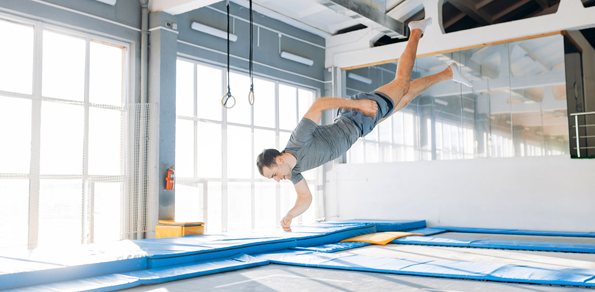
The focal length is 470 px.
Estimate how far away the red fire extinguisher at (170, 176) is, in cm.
691.0
